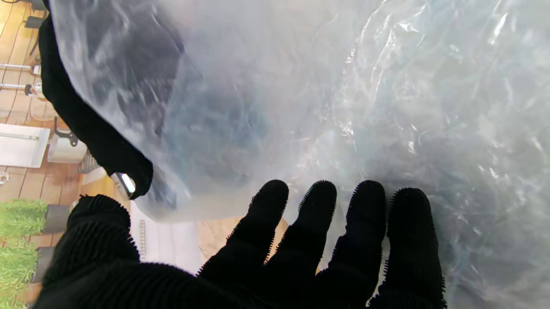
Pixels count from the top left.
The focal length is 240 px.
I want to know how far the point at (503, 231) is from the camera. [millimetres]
Roughly 93 mm

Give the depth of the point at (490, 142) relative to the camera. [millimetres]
Roughly 96 mm

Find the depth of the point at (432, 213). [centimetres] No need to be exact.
Roughly 11 cm

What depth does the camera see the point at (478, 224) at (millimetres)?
Roughly 100 mm

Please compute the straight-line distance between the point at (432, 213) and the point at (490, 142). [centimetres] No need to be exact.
Roughly 4 cm

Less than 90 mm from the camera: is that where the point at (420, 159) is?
No

